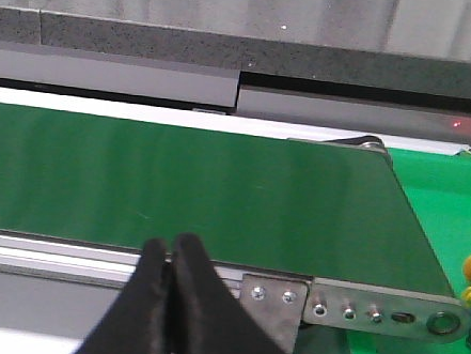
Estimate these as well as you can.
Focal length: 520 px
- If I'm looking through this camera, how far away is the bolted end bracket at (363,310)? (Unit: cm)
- Estimated at 27.0 centimetres.
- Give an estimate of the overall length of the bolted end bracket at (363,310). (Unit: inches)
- I make the bolted end bracket at (363,310) about 3.2 inches.
